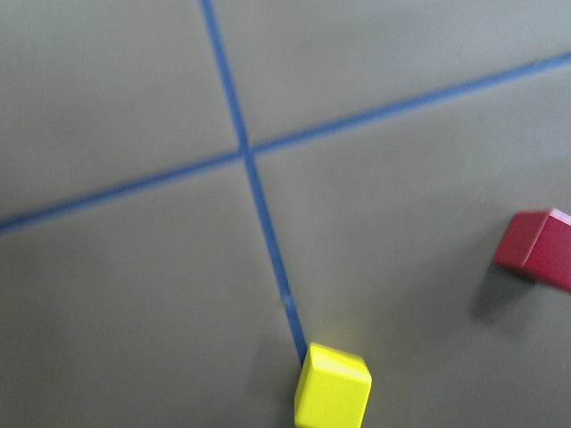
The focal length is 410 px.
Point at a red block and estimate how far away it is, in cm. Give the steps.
Position in the image: (533, 249)
Opposite edges: (531, 277), (554, 208)
Apparent size = √((554 − 531)² + (277 − 208)²) = 73 px
Real size ≈ 5.5 cm
Distance from the camera = focal length × real size / apparent size = 410 × 5.5 / 73 = 30.9 cm
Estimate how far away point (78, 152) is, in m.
0.372
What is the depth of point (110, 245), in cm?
37.0
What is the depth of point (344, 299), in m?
0.364
